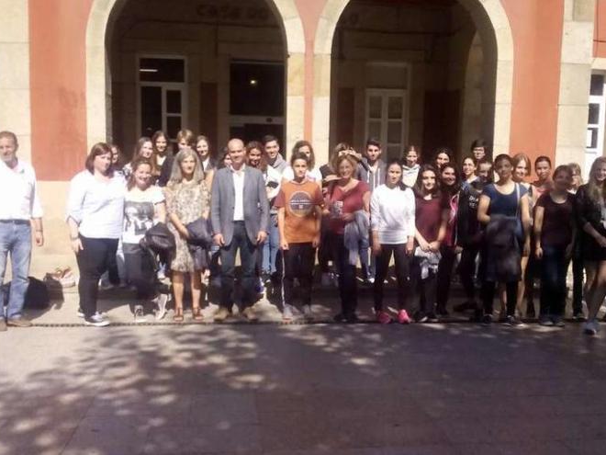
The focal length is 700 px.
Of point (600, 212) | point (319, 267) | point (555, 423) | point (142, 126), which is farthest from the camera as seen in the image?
point (142, 126)

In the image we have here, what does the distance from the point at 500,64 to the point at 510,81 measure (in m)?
0.29

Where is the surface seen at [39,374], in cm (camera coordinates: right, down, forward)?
(-201, 112, 541)

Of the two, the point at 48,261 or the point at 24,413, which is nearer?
the point at 24,413

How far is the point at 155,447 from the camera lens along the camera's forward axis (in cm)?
415

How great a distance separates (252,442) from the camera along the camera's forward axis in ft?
13.9

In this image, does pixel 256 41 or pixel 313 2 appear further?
pixel 256 41

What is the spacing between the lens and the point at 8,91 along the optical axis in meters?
9.50

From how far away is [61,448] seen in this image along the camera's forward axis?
4.13 metres

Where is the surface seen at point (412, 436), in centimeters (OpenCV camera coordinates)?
(68, 130, 435)

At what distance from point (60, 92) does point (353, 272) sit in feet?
16.5

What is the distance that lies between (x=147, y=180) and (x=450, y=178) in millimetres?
3110

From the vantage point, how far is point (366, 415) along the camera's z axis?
465 cm

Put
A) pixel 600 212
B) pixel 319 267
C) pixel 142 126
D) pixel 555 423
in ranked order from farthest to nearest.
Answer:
1. pixel 142 126
2. pixel 319 267
3. pixel 600 212
4. pixel 555 423

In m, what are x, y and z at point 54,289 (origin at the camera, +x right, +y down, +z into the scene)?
(-2.74, 0.68, 7.82)

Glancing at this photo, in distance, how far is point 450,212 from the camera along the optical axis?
7.24 m

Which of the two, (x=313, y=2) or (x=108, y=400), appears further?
(x=313, y=2)

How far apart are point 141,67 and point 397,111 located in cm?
528

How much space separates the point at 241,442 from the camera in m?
4.23

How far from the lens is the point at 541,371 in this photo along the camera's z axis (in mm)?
5671

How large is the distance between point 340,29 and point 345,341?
9.23m

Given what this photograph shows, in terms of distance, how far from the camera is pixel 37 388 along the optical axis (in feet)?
16.8

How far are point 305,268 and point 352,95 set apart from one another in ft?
26.0
